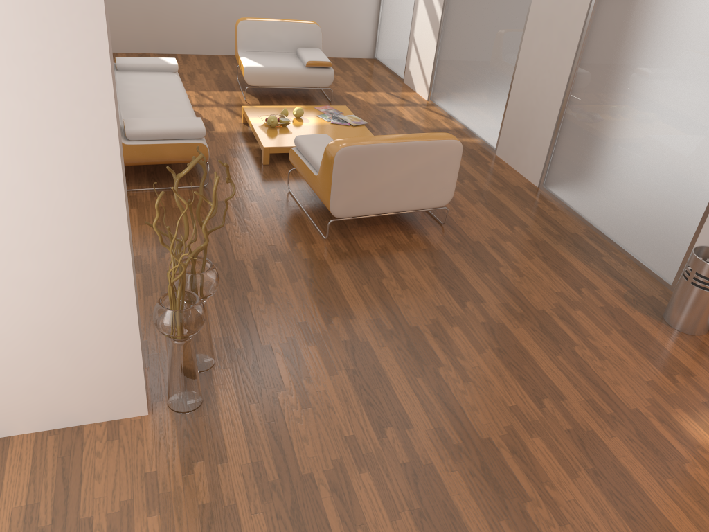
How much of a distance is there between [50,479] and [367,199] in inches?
92.9

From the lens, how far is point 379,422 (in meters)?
2.68

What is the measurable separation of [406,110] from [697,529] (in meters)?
4.96

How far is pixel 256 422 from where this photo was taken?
8.56 feet

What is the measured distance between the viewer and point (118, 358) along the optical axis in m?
2.38

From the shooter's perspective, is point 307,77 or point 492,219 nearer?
point 492,219

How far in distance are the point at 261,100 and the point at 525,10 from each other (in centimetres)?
269

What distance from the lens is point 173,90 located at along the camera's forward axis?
5120mm

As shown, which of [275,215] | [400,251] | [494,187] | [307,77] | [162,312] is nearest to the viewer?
[162,312]

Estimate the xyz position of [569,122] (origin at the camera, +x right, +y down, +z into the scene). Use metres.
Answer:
(1.63, -1.09, 4.67)

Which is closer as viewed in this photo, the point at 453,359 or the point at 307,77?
the point at 453,359

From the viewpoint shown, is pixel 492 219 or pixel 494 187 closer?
pixel 492 219

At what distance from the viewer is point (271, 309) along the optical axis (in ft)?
10.8

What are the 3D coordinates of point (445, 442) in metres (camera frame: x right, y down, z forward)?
(0.39, 0.75, 2.62)

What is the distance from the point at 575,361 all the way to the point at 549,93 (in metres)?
2.51

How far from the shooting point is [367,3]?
7.86 m

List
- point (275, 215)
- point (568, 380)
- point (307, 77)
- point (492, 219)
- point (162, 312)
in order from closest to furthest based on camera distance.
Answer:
point (162, 312) → point (568, 380) → point (275, 215) → point (492, 219) → point (307, 77)

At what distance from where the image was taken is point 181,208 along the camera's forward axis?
224 cm

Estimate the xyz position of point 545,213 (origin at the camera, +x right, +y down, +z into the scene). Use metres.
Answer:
(1.45, -0.40, 4.66)

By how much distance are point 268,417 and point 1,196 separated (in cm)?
134

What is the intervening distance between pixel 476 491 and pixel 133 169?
11.3 ft

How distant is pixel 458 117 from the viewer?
6.27 meters

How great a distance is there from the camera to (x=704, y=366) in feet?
10.7
